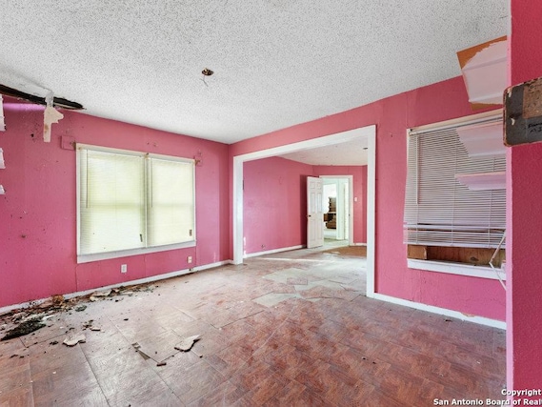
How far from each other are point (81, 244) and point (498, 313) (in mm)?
4969

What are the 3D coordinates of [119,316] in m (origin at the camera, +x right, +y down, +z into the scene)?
(-1.72, 1.28, 2.73)

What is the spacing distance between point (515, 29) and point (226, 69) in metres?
2.15

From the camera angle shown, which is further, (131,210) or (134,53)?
(131,210)

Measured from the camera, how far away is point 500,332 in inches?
97.0

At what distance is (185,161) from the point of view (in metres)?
4.53

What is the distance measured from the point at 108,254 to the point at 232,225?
2.34 metres

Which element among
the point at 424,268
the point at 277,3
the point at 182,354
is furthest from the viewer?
the point at 424,268

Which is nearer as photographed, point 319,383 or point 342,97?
point 319,383

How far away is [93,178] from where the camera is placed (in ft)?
11.3

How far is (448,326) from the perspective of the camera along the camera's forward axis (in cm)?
257

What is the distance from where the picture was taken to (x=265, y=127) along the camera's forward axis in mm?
4245

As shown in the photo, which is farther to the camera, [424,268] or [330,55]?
[424,268]

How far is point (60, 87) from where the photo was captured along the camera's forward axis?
8.56 ft

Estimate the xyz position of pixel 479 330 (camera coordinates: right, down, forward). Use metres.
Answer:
(2.02, 1.23, 2.49)

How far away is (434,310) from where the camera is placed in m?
2.88

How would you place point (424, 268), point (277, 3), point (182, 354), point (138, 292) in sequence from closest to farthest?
point (277, 3), point (182, 354), point (424, 268), point (138, 292)

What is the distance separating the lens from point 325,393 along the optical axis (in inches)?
64.3

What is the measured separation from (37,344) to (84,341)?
0.39m

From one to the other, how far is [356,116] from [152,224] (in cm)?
358

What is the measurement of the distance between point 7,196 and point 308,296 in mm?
3889

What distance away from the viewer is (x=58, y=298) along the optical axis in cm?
308

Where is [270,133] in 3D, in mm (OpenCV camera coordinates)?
(-31, -1286, 4569)
